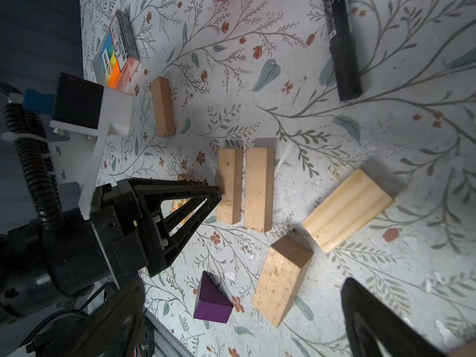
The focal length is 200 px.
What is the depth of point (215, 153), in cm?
24.0
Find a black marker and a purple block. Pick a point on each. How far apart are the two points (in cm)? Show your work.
Black marker: pixel (341, 42), depth ≈ 13.8 cm
Purple block: pixel (213, 306), depth ≈ 23.1 cm
Gap across the image ≈ 25.1 cm
Depth gap = 23.1 − 13.8 = 9.3 cm
Distance = √(gap across the image² + depth gap²) = √(25.1² + 9.3²) = 26.8 cm
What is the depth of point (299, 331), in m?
0.186
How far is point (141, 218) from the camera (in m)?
0.152
